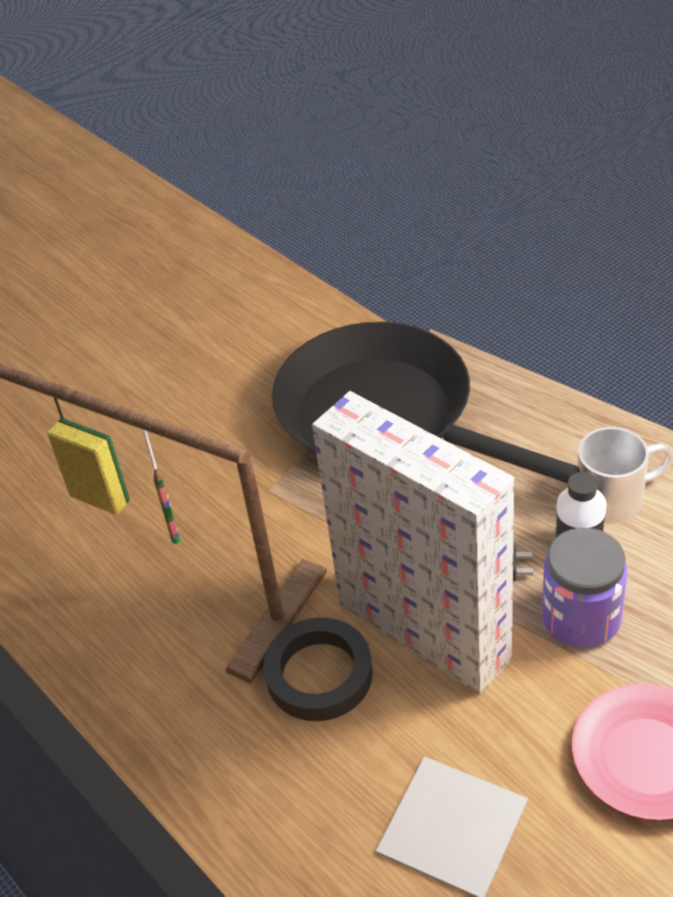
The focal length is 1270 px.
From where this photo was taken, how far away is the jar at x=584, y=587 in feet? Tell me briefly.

Close to 4.0 feet.

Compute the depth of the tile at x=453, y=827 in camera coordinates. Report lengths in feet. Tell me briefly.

I'd say 3.8 feet.

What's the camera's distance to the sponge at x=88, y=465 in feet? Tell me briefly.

Somewhere near 4.2 feet.

